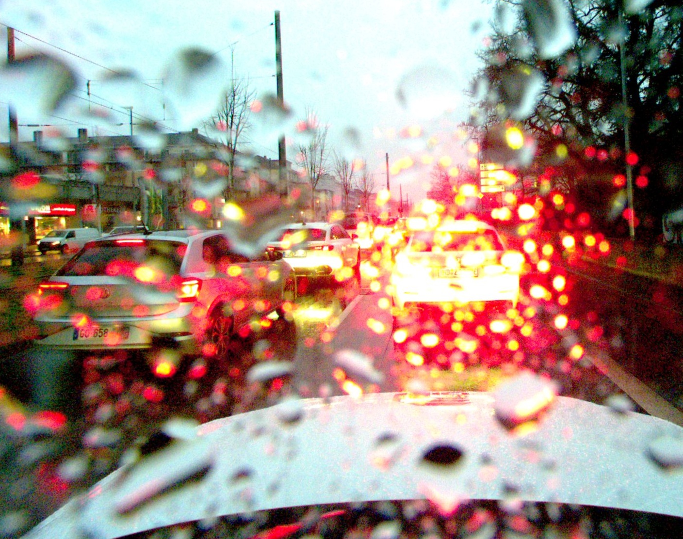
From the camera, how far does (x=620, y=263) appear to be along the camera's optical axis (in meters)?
10.4

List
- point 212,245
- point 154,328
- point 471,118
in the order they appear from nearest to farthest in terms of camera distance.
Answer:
1. point 154,328
2. point 212,245
3. point 471,118

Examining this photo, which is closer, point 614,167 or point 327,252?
point 327,252

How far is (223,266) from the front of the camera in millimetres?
5586

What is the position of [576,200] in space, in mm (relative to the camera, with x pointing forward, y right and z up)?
(17318, 9395, 2664)

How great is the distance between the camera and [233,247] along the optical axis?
240 inches

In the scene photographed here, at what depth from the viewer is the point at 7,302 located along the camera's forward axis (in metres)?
10.4

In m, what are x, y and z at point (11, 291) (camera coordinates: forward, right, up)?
(12.20, -7.22, -0.38)

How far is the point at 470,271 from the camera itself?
6.06 metres

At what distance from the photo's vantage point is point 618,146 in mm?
12854

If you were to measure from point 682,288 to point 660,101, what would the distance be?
611cm

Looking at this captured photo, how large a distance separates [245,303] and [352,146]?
29.7 m

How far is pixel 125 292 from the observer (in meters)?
4.94

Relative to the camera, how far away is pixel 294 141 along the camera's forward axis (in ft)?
81.6

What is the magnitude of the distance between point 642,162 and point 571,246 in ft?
11.5

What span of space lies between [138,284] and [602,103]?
14.2 m

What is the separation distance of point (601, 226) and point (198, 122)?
13.9 meters

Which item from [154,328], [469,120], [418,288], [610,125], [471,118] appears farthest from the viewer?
[471,118]

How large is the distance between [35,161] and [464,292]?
36.6m

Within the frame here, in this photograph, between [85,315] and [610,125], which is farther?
[610,125]

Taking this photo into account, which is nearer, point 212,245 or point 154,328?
point 154,328

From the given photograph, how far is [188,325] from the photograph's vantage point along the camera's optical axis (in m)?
5.01

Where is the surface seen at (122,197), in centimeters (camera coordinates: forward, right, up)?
(6099, -2541, 884)
